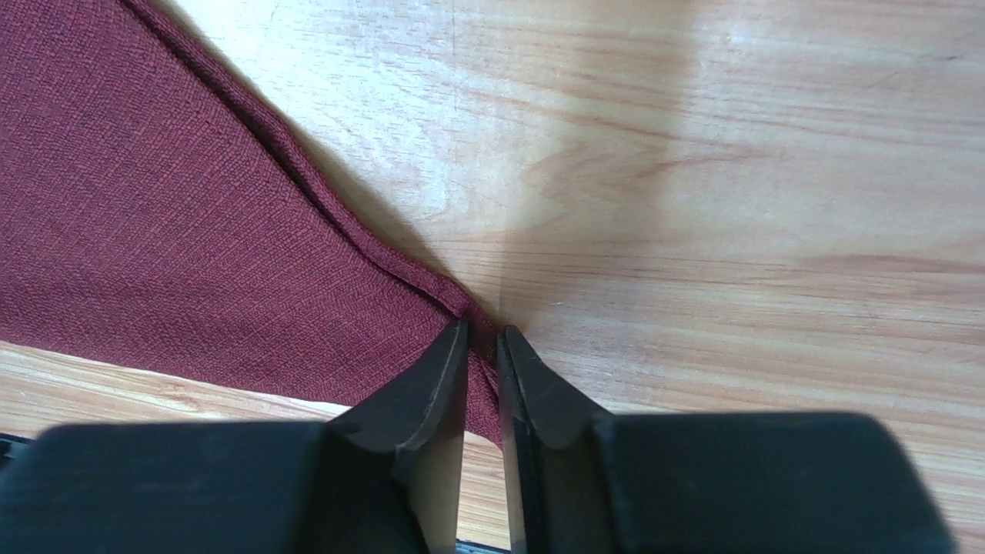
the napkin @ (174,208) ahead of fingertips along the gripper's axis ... 1.1 inches
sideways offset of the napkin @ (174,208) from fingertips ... Left by 3.7 inches
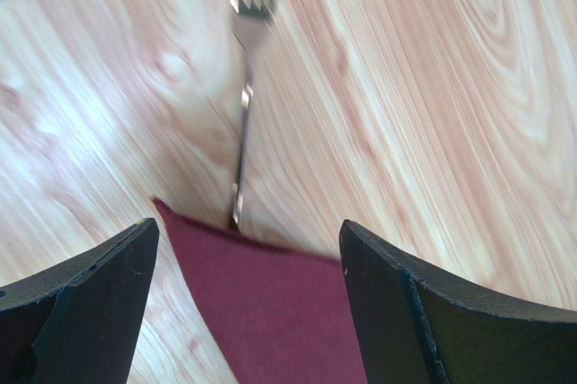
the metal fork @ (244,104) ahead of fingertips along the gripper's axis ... 3.6 inches
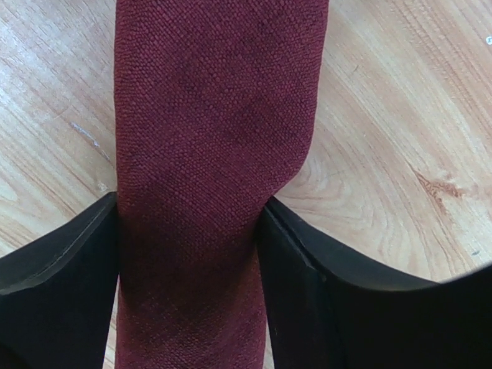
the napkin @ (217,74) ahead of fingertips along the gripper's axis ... 0.4 inches
